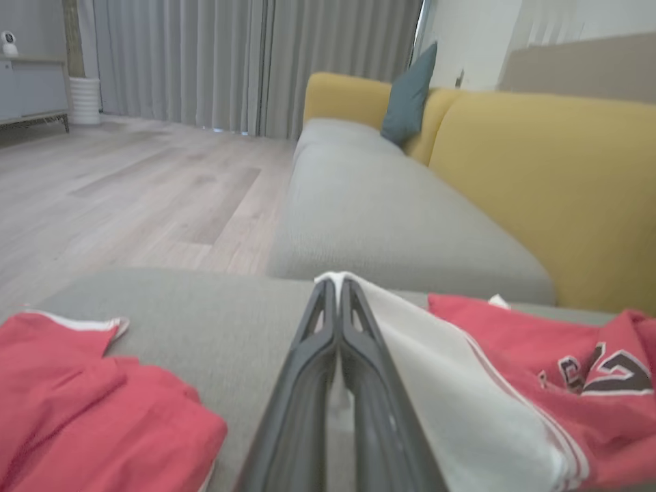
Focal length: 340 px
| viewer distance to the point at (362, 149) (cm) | 144 |
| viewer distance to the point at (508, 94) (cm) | 112 |
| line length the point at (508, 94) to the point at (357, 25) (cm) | 263 |
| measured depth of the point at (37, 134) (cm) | 234 |
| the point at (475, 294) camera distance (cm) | 60 |
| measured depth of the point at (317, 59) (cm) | 331 |
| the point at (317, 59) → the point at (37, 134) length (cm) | 240 |
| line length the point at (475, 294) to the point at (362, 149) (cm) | 99 |
